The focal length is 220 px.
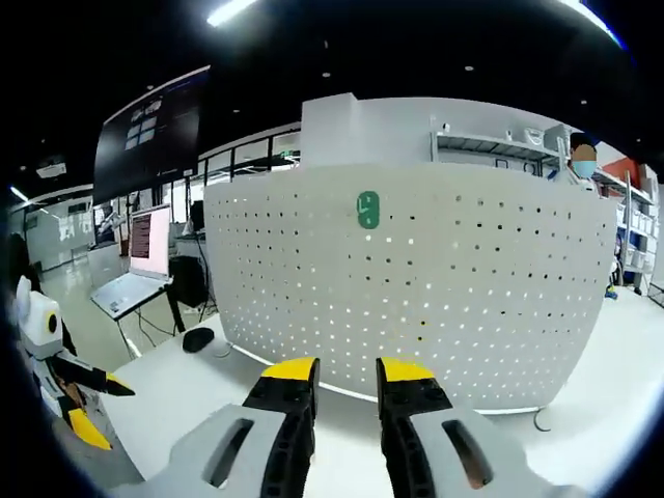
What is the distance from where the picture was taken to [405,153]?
243.0 cm

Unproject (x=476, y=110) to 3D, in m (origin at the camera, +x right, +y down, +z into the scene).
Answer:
(1.651, -1.801, 1.933)

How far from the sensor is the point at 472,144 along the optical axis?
189.2 centimetres

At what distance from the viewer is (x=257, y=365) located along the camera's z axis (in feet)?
1.29

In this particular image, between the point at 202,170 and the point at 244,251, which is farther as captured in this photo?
the point at 202,170

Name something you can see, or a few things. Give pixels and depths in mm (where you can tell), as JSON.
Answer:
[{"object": "plate", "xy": [467, 279], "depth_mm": 223}, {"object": "laptop", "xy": [135, 289]}, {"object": "person", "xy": [584, 171]}]

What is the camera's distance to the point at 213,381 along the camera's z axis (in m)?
0.32

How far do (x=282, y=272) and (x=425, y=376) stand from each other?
0.905ft

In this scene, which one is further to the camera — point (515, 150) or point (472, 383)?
point (515, 150)

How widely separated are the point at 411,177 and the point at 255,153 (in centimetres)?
432.1

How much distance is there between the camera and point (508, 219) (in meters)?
0.19

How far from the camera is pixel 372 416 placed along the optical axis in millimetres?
281

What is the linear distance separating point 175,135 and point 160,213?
268 millimetres

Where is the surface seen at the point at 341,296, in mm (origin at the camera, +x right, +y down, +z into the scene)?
(-4, 57, 292)

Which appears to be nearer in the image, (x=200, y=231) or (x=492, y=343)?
(x=492, y=343)

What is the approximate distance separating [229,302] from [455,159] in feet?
8.99

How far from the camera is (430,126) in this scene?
2227mm

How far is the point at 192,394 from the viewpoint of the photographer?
0.27m
